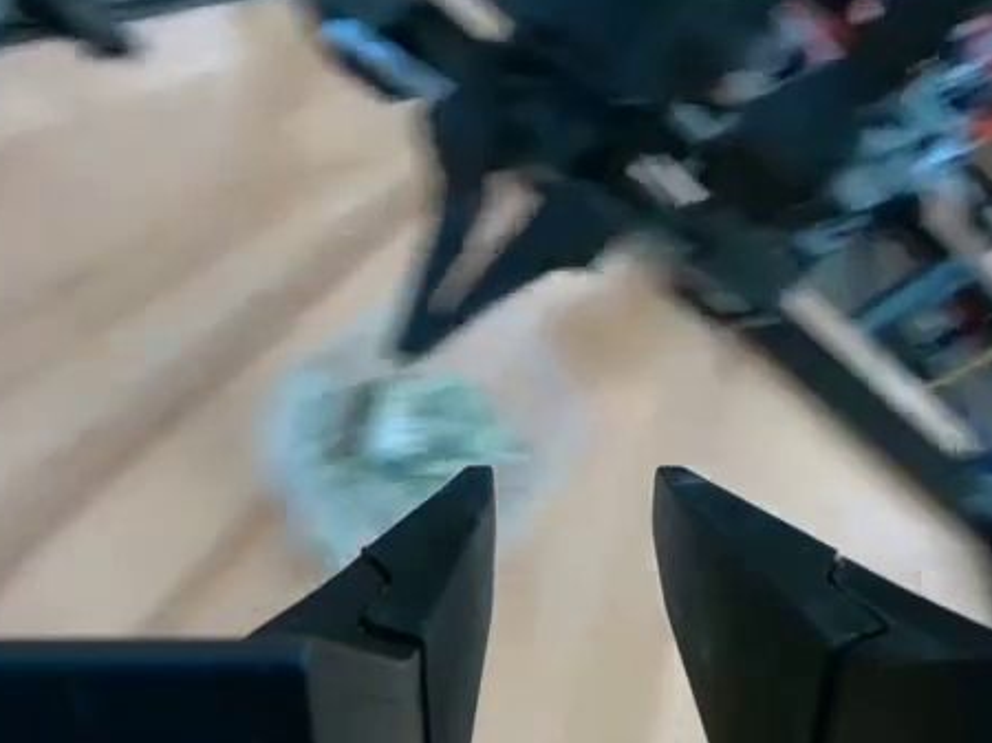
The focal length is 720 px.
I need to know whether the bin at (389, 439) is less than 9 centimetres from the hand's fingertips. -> No
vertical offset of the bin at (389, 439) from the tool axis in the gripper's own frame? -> 8.1 centimetres down
